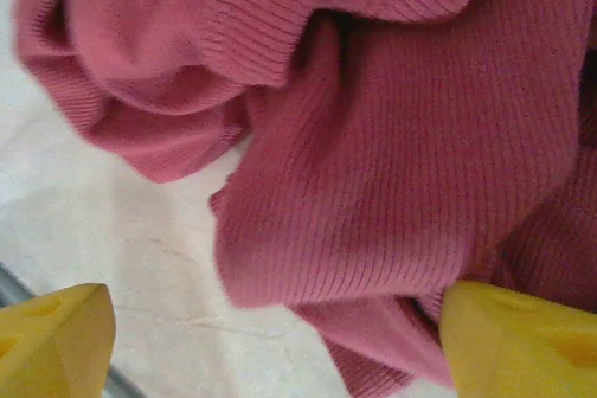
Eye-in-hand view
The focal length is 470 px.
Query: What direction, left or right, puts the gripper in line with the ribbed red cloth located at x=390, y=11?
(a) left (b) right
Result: (b)
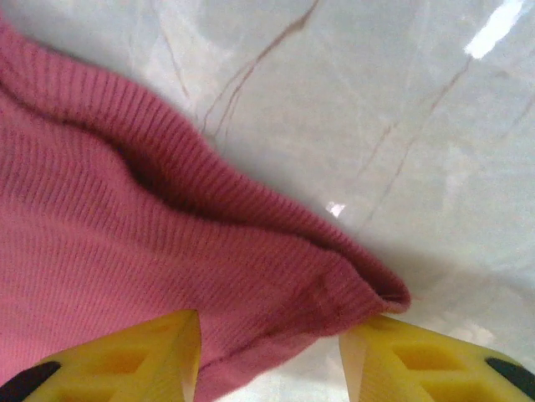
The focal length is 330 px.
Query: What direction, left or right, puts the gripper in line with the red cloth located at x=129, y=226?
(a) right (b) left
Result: (b)
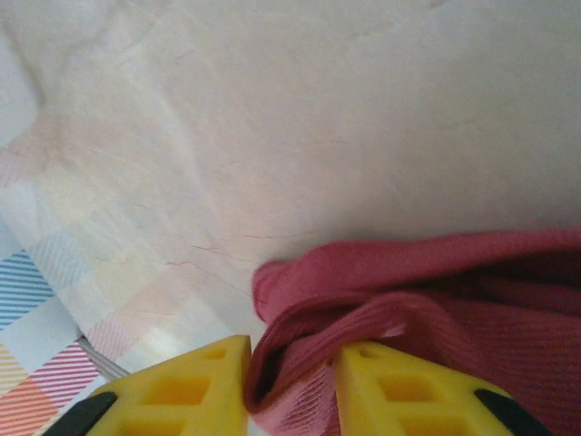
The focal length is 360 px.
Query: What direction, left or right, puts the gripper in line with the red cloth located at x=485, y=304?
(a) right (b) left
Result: (a)
